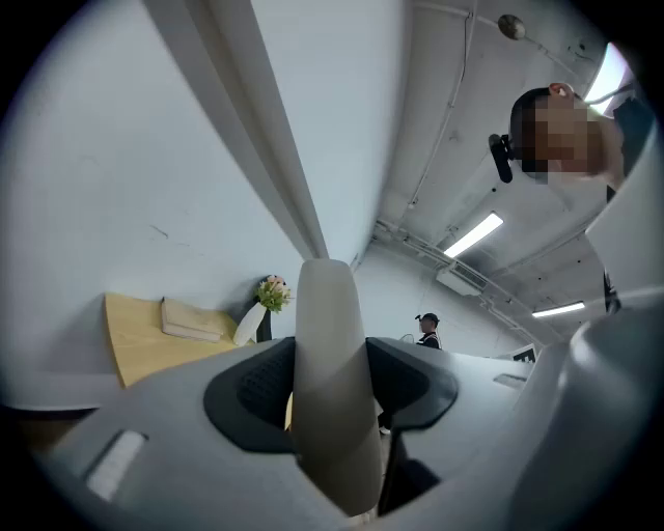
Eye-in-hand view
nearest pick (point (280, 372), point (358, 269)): Point (280, 372).
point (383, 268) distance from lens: 3.96 metres.
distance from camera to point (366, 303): 3.60 metres.
